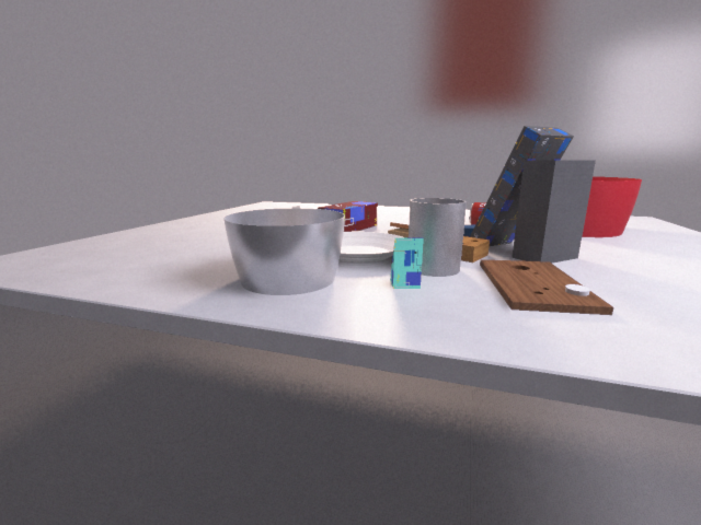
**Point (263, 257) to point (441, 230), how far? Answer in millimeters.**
276 millimetres

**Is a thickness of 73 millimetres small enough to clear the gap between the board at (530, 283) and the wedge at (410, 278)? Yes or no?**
Yes

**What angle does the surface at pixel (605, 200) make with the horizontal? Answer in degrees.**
85°

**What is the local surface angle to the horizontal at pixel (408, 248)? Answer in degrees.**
90°

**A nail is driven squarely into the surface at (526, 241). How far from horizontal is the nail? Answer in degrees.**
0°

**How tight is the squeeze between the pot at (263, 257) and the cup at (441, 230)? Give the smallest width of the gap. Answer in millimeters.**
114 millimetres

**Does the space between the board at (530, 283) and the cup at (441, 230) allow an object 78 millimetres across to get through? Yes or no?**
No

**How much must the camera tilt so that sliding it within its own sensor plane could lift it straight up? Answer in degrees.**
16°

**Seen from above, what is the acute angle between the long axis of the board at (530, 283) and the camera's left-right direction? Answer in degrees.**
82°

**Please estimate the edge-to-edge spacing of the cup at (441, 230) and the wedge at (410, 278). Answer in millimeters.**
29 millimetres

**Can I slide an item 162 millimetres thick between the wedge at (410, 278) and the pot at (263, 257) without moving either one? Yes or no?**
No

